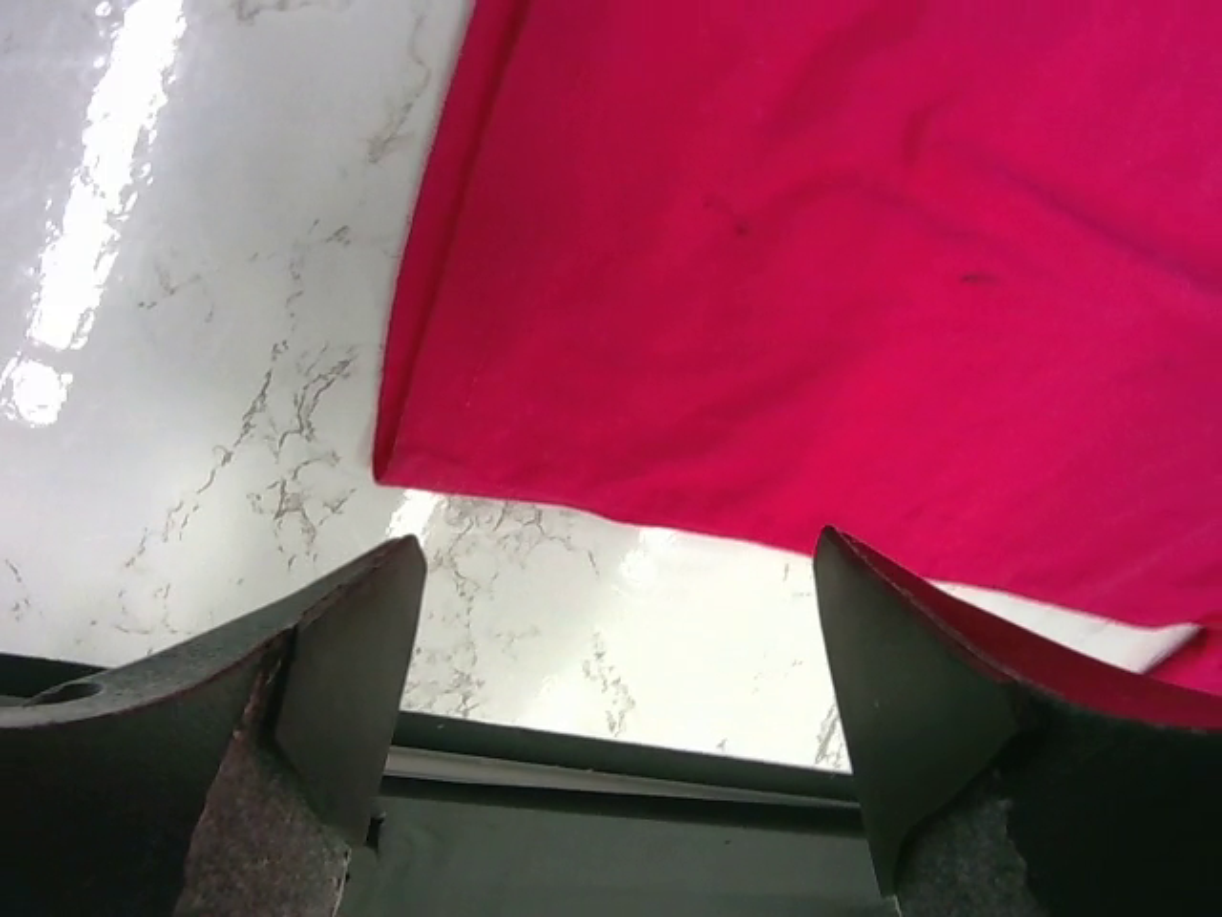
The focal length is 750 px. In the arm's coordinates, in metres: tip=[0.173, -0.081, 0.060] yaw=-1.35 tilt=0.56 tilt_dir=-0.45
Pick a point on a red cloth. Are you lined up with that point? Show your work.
Red cloth: at (766, 272)
Where the gripper would land: (543, 455)
Offset right in the picture ≈ 0.063 m
Offset up in the picture ≈ 0.041 m
Picture right, in the arm's axes = (cos(yaw), sin(yaw)) = (cos(-1.35), sin(-1.35)) = (0.219, -0.976)
Picture up, in the arm's axes = (-sin(yaw), cos(yaw)) = (0.976, 0.219)
Move = offset right · picture right + offset up · picture up = 0.063 · (0.219, -0.976) + 0.041 · (0.976, 0.219) = (0.054, -0.053) m
Goal = tip + move = (0.173, -0.081) + (0.054, -0.053) = (0.227, -0.134) m
Distance to move = √(0.054² + (-0.053)²) = 0.076 m
Lined up (within 0.02 m)? 0.076 ≥ 0.02, so no
